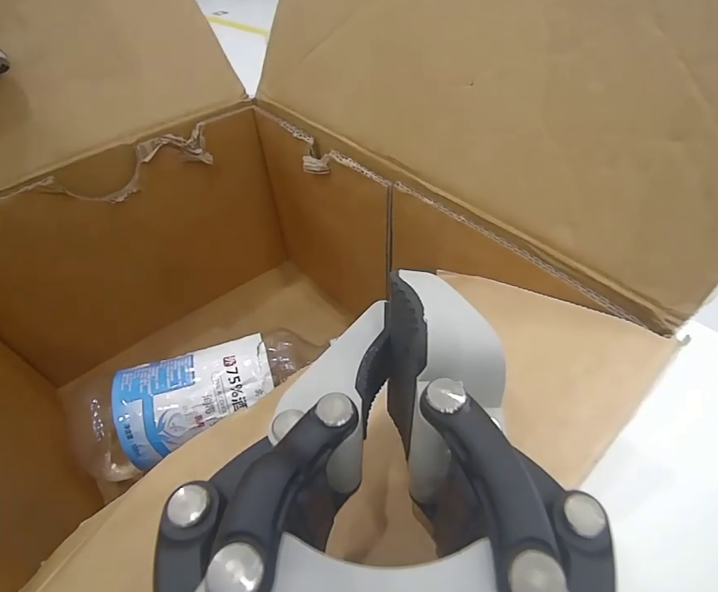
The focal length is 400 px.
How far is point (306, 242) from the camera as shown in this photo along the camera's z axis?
1.138ft

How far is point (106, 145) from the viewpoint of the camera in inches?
10.05

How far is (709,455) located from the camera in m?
0.25

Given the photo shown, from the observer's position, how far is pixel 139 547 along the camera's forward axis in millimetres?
123

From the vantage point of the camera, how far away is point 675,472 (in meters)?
0.24

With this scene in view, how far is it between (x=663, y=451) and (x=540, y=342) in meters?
0.20

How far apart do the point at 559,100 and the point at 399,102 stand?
81 mm

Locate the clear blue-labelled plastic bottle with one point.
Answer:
(187, 397)

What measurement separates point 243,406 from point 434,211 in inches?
6.52

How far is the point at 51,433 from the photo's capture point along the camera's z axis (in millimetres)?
269

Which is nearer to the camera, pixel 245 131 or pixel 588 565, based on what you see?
pixel 588 565

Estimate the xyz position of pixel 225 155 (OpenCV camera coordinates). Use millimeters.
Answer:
(-100, -103, 307)

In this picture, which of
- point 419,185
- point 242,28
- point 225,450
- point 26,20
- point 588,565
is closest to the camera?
point 588,565

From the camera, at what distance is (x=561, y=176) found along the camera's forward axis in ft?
0.53

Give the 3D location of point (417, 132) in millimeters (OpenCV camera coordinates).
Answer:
(29, -83, 204)

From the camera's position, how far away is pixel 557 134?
0.528 feet

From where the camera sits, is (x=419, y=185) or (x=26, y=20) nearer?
(x=419, y=185)

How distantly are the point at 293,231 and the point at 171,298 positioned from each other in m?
0.12
